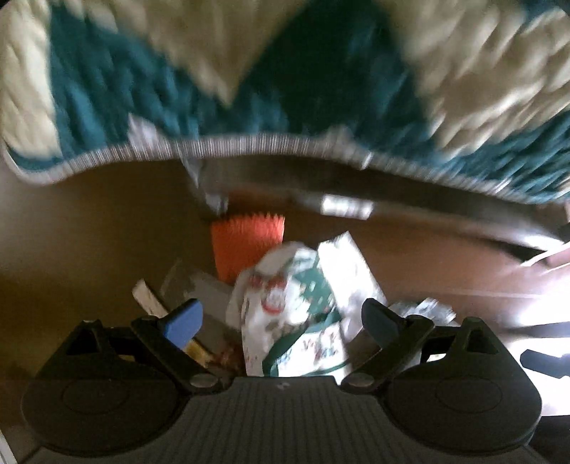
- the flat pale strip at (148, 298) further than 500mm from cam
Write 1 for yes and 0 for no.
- 0
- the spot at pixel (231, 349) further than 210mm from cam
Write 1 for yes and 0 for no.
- 1
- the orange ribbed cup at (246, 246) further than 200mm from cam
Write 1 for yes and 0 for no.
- 1
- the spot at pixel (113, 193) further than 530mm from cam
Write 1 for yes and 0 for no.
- 0
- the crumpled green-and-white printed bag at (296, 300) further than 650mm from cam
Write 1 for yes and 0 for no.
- 0
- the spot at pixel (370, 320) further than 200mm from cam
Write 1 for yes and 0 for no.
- 0
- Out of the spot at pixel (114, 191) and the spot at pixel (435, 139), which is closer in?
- the spot at pixel (435, 139)
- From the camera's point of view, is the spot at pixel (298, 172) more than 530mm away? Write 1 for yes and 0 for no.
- 0
